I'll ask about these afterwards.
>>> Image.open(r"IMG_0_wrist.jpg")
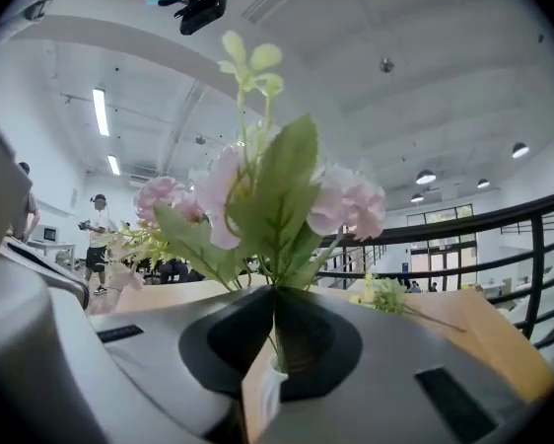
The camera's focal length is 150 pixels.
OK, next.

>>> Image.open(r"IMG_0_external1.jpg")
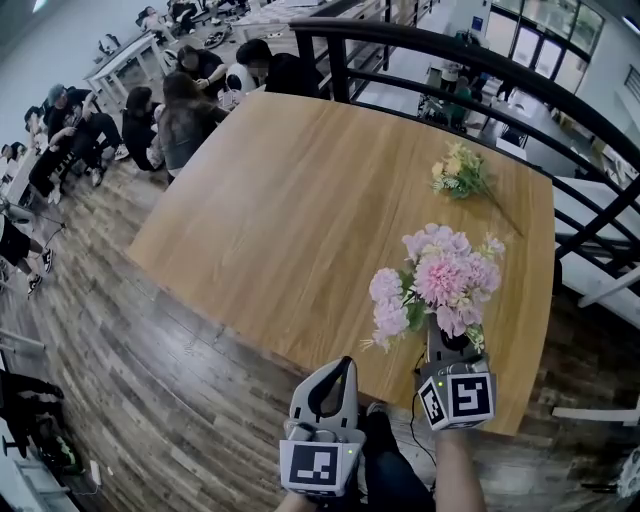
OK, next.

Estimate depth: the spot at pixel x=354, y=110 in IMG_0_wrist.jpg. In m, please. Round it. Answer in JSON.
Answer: {"estimate_m": 2.4}
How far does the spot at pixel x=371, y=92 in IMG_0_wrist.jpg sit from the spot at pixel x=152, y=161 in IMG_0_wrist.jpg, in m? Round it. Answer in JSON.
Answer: {"estimate_m": 5.9}
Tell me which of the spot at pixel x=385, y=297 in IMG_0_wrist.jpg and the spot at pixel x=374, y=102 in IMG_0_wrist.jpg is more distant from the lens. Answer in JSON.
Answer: {"estimate": "spot at pixel x=374, y=102 in IMG_0_wrist.jpg"}
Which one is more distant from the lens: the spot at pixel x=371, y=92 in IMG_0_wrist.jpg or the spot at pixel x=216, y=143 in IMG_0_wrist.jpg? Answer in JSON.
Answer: {"estimate": "spot at pixel x=216, y=143 in IMG_0_wrist.jpg"}
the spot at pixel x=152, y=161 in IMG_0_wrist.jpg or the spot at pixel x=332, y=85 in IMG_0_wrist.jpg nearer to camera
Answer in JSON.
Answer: {"estimate": "spot at pixel x=332, y=85 in IMG_0_wrist.jpg"}
